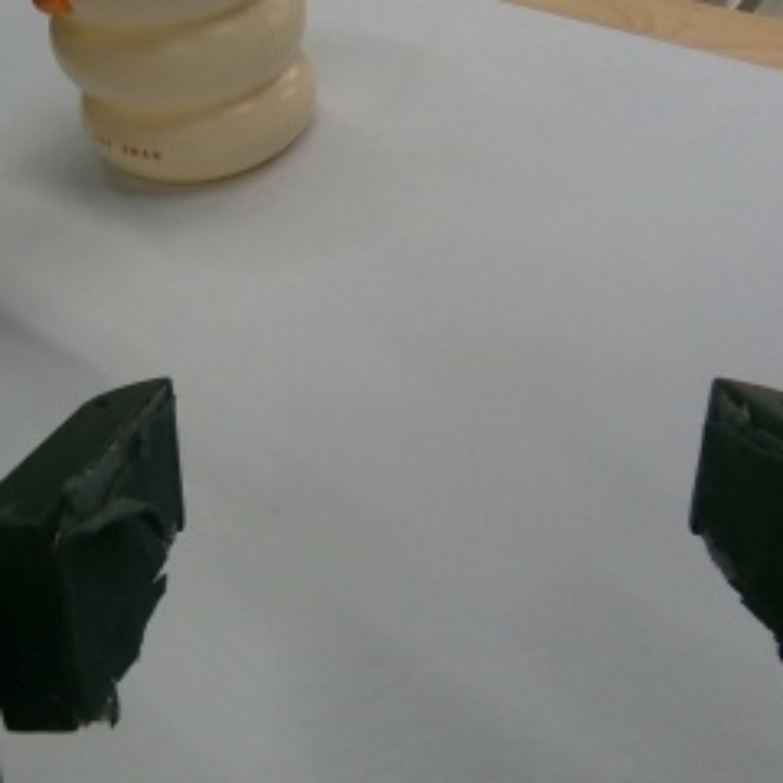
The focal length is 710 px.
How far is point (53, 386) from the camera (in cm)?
23.5
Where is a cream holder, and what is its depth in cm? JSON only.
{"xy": [190, 73], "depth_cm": 25.7}
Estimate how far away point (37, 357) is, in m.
0.244
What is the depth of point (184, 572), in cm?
18.9
